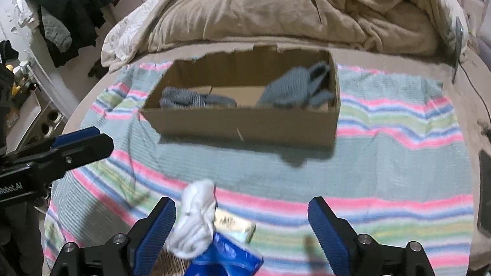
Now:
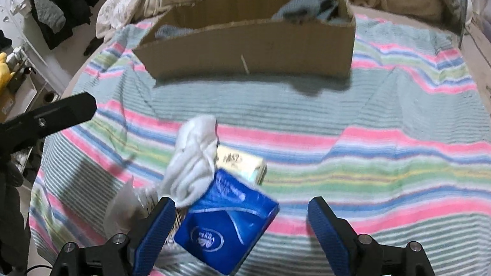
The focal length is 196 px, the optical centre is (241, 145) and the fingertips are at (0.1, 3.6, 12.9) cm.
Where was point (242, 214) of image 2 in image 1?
[234, 267]
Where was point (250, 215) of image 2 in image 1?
[240, 268]
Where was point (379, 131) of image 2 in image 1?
[353, 200]
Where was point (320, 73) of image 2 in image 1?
[307, 144]
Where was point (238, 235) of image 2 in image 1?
out of view
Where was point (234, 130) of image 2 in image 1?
[229, 195]
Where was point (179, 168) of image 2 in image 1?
[186, 233]
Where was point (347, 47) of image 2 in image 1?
[331, 125]
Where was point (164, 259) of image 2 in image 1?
out of view
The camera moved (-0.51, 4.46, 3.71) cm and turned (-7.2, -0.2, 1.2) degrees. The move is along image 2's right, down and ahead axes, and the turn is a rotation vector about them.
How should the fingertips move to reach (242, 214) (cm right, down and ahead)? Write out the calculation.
In image 1: (234, 267)
Lens distortion: too large to triangulate
Depth by eye: about 13.5 cm
Right of the camera: about 0.1 cm
Down from the camera: about 4.9 cm
From the fingertips = (right, down, depth) - fingertips = (0.1, 4.9, 13.5) - (0.1, 3.6, 12.9) = (0.0, 1.3, 0.6) cm
Between the fingers? maybe
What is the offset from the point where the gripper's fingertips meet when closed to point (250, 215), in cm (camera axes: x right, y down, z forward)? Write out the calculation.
In image 1: (240, 268)
Lens distortion: too large to triangulate
Depth by eye: about 13.4 cm
Right of the camera: about 0.6 cm
Down from the camera: about 5.0 cm
From the fingertips = (right, down, depth) - fingertips = (0.6, 5.0, 13.4) - (0.1, 3.6, 12.9) = (0.5, 1.4, 0.5) cm
Between the fingers? maybe
